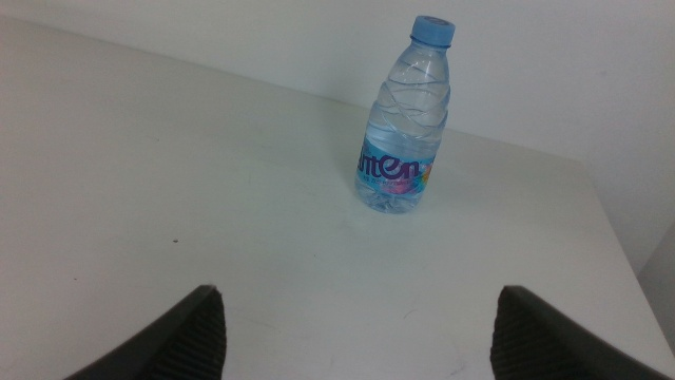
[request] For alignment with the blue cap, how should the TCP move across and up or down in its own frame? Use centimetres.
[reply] 6.3 centimeters to the right and 5.9 centimeters up
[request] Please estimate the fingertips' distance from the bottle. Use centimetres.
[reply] 28.0 centimeters
